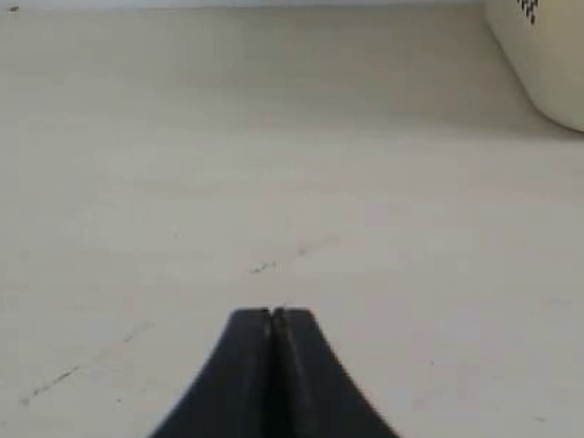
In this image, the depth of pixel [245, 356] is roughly 9.8 centimetres.
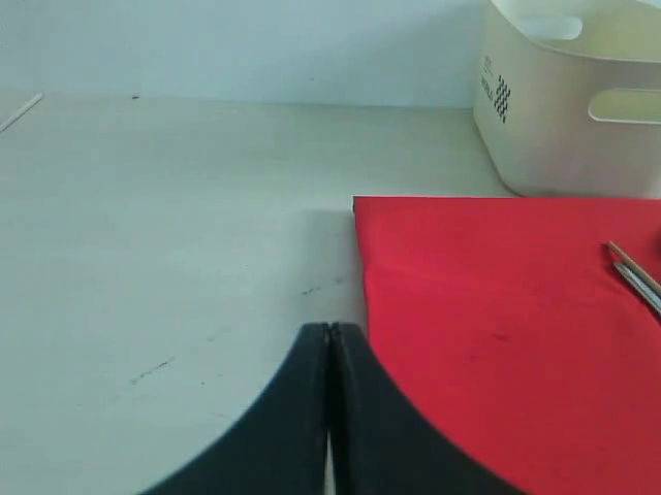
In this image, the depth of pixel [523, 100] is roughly 46.5 centimetres.
